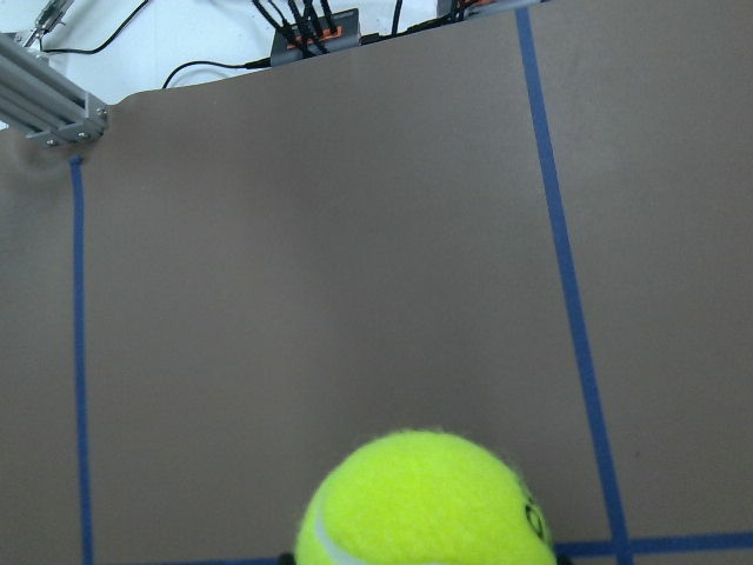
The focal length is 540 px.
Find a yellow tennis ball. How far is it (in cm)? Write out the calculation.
Pixel: (365, 512)
Opposite edges: (313, 497), (531, 497)
Size in pixels = 531 - 313 = 218 px
Physical size ≈ 5.9 cm
Depth = focal length * physical size / size in pixels = 540 * 5.9 / 218 = 14.6 cm
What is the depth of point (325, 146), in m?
0.441
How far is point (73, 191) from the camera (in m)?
0.488
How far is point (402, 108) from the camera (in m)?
0.431
